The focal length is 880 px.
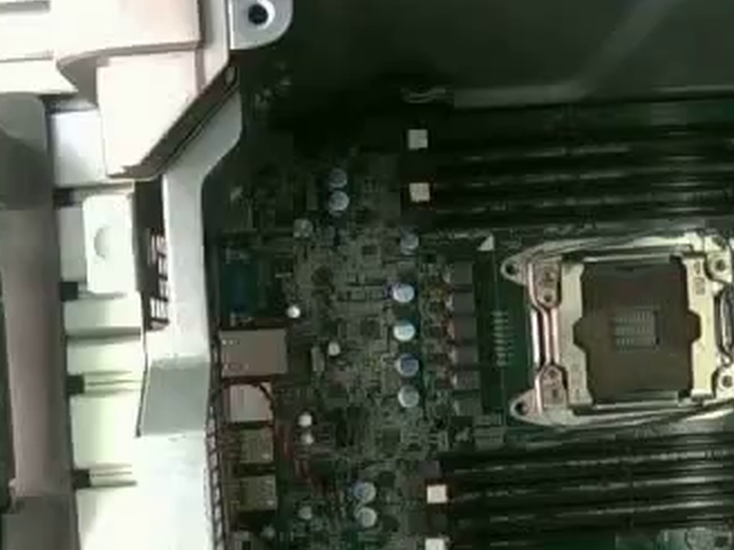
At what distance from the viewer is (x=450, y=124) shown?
1.181 feet

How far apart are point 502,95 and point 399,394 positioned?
0.125 metres

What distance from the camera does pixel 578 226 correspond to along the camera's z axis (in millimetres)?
357

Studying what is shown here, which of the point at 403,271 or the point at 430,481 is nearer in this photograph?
the point at 430,481

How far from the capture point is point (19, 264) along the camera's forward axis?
1.195ft

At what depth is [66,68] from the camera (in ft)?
0.715

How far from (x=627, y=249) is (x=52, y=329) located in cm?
23.7

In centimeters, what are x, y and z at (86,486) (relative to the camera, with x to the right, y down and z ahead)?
(-11.8, 8.9, 36.2)

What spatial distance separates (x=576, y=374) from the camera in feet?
1.142

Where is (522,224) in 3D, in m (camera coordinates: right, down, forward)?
(0.062, -0.020, 0.358)

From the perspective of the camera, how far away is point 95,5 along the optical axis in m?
0.210

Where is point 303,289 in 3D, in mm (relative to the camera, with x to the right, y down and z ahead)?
(-25, 6, 355)

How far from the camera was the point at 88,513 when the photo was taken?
36.1cm

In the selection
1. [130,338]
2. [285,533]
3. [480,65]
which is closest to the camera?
[480,65]

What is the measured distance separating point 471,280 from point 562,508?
0.099 meters

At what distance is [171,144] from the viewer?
21.7 cm

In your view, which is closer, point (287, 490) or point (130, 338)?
point (287, 490)

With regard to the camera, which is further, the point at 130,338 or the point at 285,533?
the point at 130,338

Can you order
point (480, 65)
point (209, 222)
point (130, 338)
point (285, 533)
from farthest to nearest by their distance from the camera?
point (130, 338) → point (285, 533) → point (480, 65) → point (209, 222)

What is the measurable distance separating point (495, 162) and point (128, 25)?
18.3 centimetres

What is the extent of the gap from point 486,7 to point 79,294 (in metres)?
0.216

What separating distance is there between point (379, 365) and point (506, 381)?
52mm

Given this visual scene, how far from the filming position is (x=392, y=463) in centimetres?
34.9
